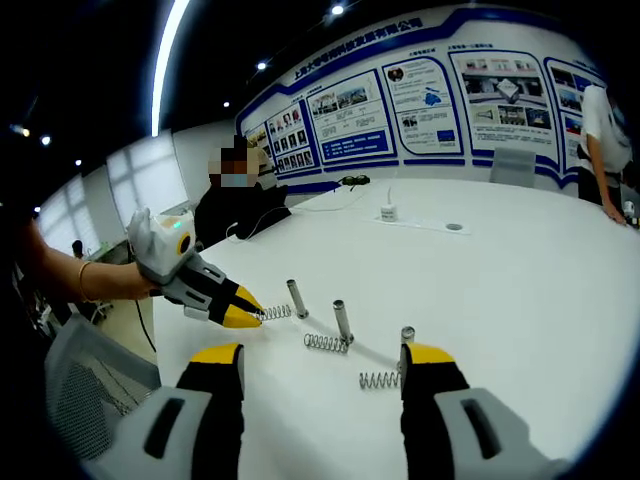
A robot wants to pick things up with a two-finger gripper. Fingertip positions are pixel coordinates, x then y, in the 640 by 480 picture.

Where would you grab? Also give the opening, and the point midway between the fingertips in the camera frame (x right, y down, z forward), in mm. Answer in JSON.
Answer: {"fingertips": [[331, 334], [355, 314]], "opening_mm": 36, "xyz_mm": [22, 83, 216]}

